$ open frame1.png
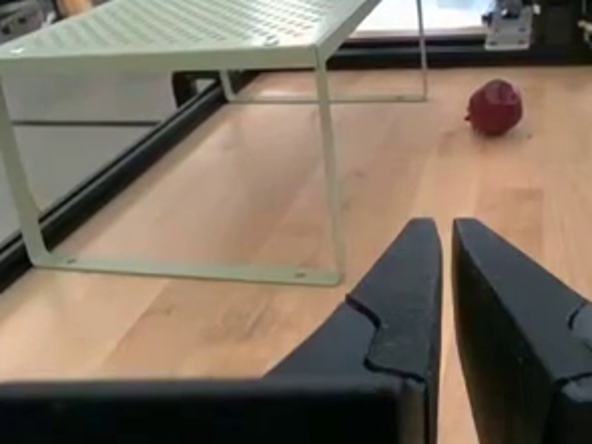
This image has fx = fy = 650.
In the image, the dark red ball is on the right.
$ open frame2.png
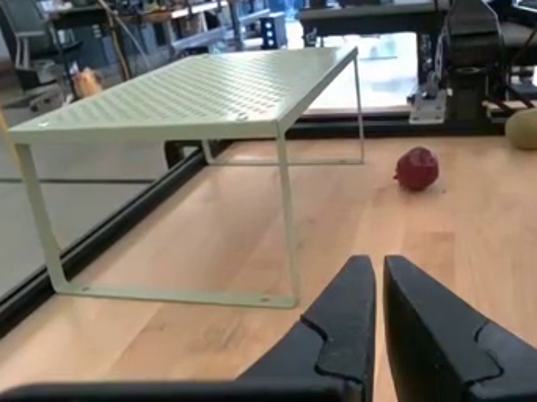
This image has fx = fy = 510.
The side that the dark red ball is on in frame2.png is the right.
